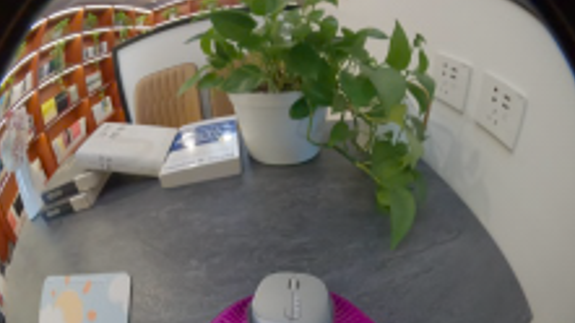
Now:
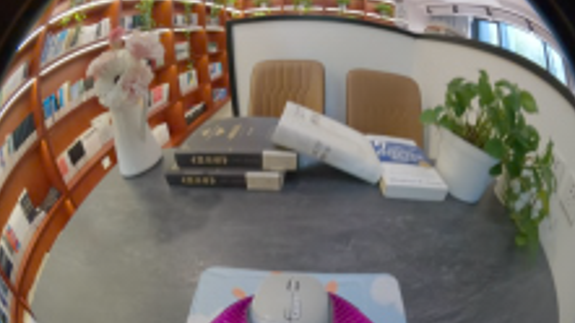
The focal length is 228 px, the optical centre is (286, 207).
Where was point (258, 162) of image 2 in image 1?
[76, 187]
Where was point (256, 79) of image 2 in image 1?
[138, 95]
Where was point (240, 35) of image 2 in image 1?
[124, 57]
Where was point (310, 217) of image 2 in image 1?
[97, 226]
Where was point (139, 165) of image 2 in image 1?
[35, 208]
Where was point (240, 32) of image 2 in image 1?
[124, 55]
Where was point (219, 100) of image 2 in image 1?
hidden
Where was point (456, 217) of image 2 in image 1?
[252, 189]
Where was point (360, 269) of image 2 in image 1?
[109, 269]
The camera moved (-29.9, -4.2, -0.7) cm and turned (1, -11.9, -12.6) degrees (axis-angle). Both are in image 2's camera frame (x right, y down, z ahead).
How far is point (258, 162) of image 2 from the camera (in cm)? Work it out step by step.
In image 1: (76, 187)
Lens distortion: too large to triangulate
Depth ≈ 39.7 cm
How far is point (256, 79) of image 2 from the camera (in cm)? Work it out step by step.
In image 1: (138, 95)
Lens distortion: too large to triangulate
Depth ≈ 111.5 cm
